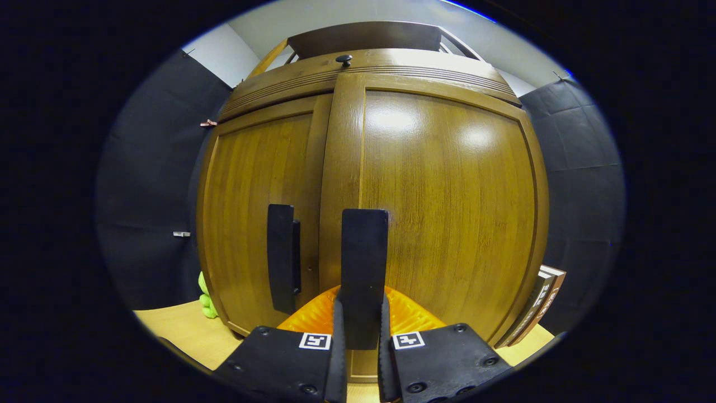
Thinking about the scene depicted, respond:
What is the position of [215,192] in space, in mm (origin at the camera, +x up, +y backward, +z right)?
(26, -230, -245)

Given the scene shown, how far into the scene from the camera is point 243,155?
225 mm

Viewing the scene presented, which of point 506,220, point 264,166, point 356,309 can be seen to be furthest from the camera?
point 264,166

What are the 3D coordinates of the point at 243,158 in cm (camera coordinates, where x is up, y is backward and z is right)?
(8.3, -22.5, -17.8)

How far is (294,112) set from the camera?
0.214 metres

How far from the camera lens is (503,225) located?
142mm

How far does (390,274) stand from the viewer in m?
0.155

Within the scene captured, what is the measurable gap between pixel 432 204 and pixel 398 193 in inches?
1.30

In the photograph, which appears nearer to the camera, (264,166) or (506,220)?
(506,220)

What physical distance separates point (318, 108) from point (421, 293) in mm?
282

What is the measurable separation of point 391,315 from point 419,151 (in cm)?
15.2

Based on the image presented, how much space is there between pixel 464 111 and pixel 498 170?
0.083 meters

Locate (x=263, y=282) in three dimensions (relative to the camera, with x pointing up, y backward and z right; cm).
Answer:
(-12.6, -20.9, -13.8)

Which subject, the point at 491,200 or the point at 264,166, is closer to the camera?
the point at 491,200

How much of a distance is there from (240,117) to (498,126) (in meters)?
0.399

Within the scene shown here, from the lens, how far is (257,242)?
0.212 meters

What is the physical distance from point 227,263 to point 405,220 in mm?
282

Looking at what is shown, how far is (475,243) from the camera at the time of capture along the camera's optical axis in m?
0.147

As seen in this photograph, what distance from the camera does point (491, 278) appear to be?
14.3 centimetres

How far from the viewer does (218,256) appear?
225 mm

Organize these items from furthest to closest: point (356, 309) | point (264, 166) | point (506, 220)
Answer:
point (264, 166) → point (506, 220) → point (356, 309)

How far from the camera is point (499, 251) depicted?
143 mm

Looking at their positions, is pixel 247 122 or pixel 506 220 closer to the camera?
pixel 506 220
